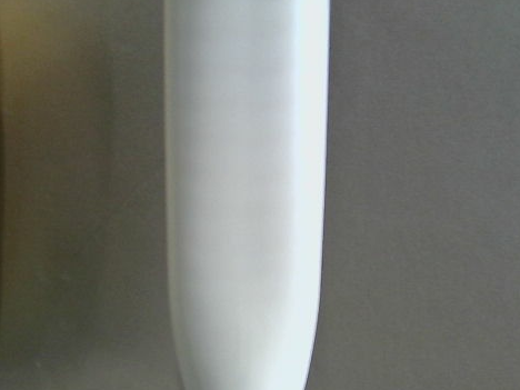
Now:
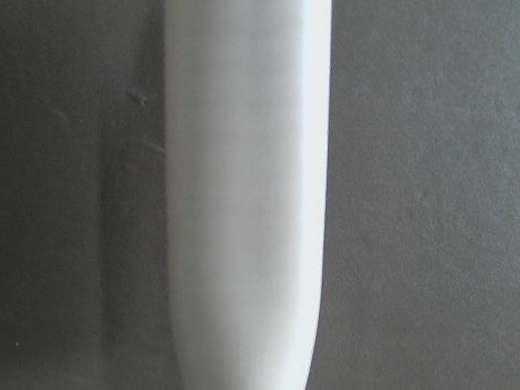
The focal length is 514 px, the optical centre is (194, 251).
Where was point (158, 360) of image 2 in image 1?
[27, 301]
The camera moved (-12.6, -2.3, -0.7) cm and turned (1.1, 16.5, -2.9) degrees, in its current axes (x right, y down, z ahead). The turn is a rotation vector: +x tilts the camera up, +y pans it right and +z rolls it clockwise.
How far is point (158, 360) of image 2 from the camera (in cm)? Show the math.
In image 1: (27, 301)
Lens distortion: small
With the camera's turn undone = (27, 301) rotated by (-1.1, -16.5, 2.9) degrees = (-163, 306)
Shift in x = -163 - 158 = -321 px
Pixels from centre = -163 - 194 = -357 px
Depth = (focal length * move right - pixels from centre * move ahead) / shift = (514 * (-12.6) - (-357) * (-0.7)) / (-321) = (-6476.4 - 249.9) / (-321) = -6726.3 / (-321) = 21.0 cm
